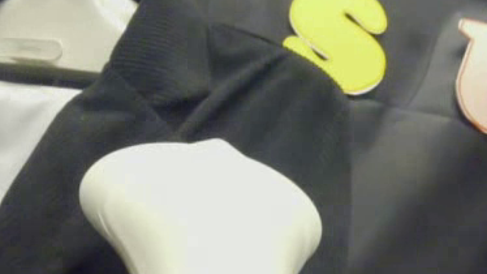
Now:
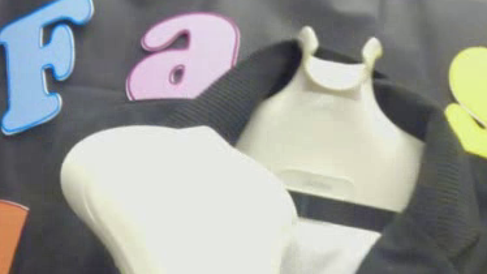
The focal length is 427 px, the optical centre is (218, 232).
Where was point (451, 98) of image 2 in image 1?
[290, 31]
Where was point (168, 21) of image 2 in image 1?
out of view
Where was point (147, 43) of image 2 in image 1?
out of view
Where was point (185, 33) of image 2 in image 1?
out of view
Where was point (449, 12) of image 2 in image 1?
out of view
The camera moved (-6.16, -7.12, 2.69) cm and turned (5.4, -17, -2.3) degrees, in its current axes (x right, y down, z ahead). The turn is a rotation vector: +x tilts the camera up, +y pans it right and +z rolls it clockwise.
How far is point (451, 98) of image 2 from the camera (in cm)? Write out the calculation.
Same point in image 1: (290, 31)
Lens distortion: too large to triangulate
Estimated depth ≈ 58.5 cm
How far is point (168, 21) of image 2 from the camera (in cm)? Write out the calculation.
Same point in image 1: out of view, so can't triangulate
Estimated depth ≈ 71.7 cm
